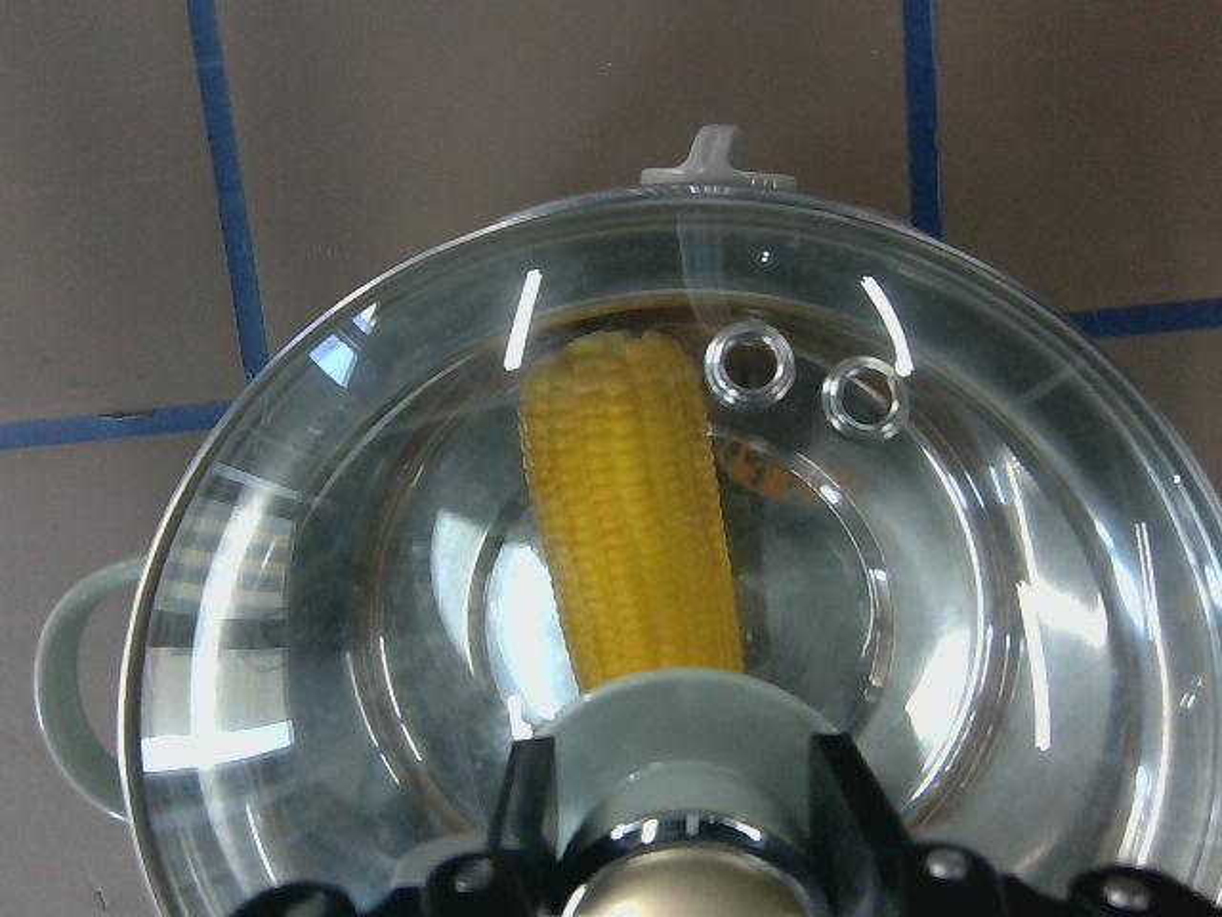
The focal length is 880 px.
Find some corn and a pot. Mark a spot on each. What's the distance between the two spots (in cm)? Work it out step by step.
Corn: at (621, 476), depth ~ 22.2 cm
Pot: at (974, 535), depth ~ 24.1 cm
Gap across the image ~ 9.8 cm
Depth gap = 24.1 - 22.2 = 1.9 cm
Straight-line distance = sqrt(gap across the image**2 + depth gap**2) = sqrt(9.8**2 + 1.9**2) = 10.0 cm
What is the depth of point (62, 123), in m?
0.311
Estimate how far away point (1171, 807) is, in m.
0.191
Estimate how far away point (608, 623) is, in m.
0.230
